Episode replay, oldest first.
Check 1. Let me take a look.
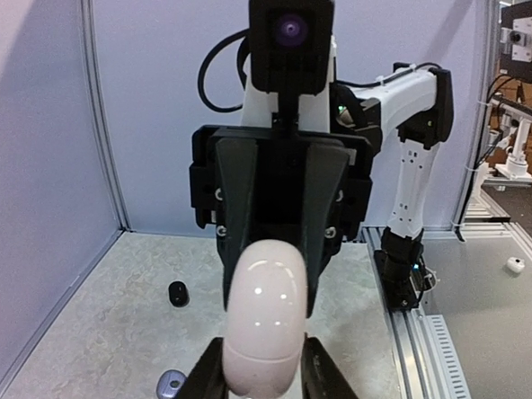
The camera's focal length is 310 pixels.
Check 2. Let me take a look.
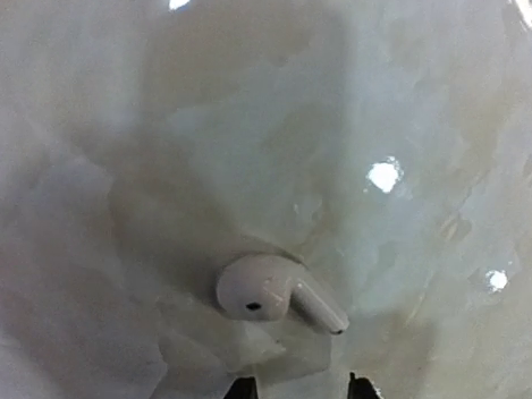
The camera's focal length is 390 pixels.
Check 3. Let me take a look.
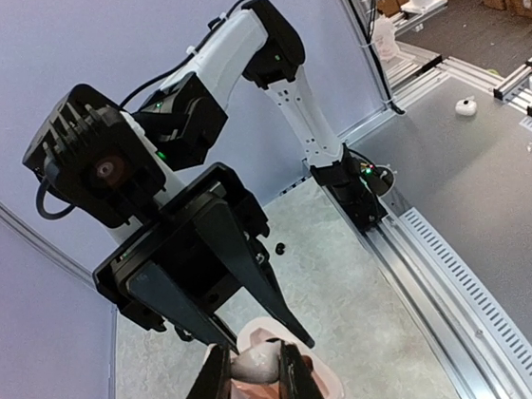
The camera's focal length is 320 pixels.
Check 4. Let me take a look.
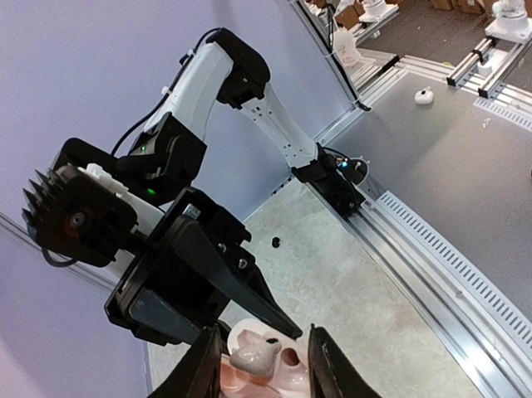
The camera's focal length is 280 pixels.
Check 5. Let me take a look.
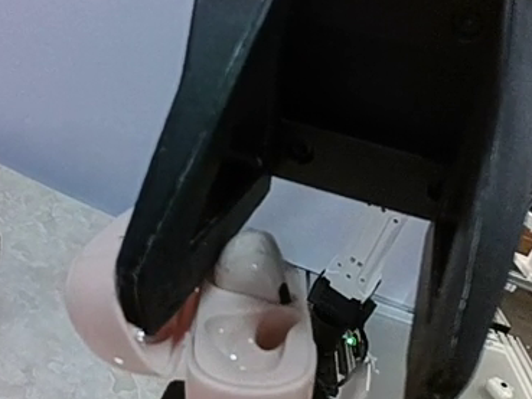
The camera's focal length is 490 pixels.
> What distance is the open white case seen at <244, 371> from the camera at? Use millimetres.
70 mm.
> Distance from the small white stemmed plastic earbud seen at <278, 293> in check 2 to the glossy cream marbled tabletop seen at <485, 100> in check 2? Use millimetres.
64 mm.
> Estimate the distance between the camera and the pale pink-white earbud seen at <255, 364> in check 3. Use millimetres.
91 mm.
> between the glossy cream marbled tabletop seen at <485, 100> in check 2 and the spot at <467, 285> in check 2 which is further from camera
The spot at <467, 285> in check 2.
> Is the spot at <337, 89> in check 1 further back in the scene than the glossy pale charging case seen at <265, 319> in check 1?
Yes.
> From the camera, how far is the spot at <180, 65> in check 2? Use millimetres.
68 mm.
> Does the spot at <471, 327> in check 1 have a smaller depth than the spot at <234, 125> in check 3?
Yes.
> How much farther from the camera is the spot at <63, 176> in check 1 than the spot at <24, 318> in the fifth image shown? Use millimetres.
113 mm.
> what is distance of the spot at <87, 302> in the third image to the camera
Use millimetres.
834 mm.
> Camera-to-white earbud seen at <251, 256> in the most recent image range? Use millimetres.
87 mm.
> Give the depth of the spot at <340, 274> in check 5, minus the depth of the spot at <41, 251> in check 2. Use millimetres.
541 mm.
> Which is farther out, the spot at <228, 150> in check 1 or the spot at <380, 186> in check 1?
The spot at <380, 186> in check 1.
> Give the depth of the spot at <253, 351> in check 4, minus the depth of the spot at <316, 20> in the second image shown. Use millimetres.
31 mm.
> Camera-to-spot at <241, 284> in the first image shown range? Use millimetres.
80 mm.
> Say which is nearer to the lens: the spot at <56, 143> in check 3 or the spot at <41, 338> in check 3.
The spot at <56, 143> in check 3.
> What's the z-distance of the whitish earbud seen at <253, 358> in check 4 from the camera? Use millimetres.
96 mm.
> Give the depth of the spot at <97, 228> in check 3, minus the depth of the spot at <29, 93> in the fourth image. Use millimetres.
313 mm.
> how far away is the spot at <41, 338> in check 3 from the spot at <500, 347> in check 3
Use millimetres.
933 mm.
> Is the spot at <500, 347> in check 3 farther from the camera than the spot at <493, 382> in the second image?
Yes.
